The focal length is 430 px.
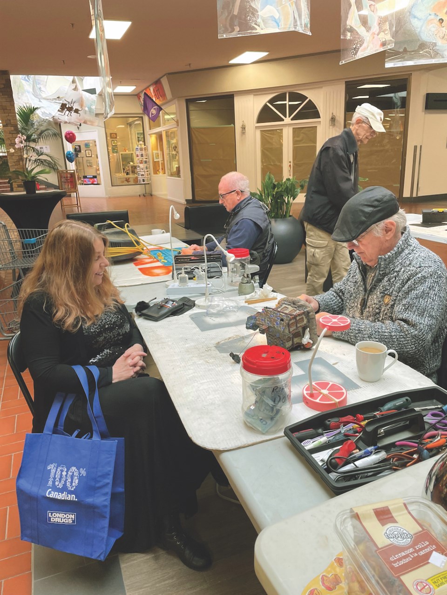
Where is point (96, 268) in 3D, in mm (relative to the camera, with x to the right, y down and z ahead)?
(-504, -114, 1703)

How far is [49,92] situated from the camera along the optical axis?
10.9m

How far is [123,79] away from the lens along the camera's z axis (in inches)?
437

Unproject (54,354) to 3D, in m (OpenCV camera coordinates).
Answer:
(-0.60, 0.20, 1.53)

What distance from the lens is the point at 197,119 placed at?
36.5 ft

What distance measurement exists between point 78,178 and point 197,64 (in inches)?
299

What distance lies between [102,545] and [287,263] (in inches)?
199

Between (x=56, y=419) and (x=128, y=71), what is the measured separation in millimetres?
10428

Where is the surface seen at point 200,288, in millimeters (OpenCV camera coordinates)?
(-121, -45, 2258)

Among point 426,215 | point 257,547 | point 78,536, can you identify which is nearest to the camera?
point 257,547

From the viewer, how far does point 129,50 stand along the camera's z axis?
7.98m

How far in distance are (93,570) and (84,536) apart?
1.06 feet

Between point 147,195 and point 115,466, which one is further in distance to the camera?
point 147,195

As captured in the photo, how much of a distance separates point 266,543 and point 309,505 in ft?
0.58

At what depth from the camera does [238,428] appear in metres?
1.12

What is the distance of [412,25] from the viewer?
4.23 ft

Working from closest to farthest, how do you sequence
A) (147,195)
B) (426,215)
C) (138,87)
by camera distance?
(426,215) → (138,87) → (147,195)

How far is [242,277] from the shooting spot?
2.24 metres

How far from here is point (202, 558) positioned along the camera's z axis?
1586 mm

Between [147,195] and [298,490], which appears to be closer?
[298,490]

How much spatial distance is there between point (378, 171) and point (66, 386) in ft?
33.2

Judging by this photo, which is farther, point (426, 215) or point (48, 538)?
point (426, 215)

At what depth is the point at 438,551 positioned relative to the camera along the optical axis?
1.80 feet
